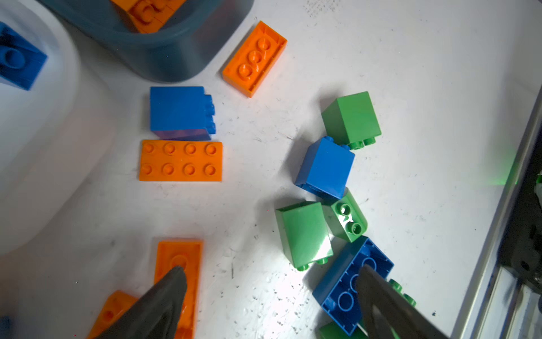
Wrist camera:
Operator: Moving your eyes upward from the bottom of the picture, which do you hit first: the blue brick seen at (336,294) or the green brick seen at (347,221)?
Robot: the blue brick
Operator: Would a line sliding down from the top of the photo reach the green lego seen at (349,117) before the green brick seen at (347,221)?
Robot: yes
